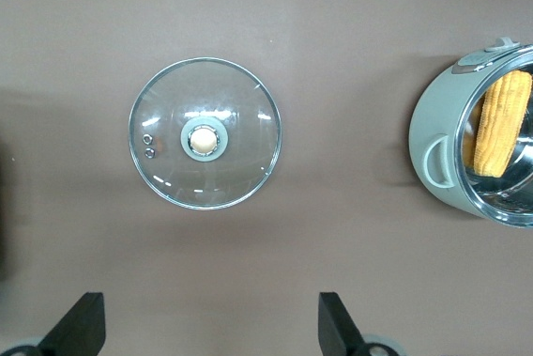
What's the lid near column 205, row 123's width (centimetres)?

24.0

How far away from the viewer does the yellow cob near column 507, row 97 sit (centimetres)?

49.9

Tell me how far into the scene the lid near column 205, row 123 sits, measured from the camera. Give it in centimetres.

54.5

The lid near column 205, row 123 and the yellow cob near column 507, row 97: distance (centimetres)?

42.5

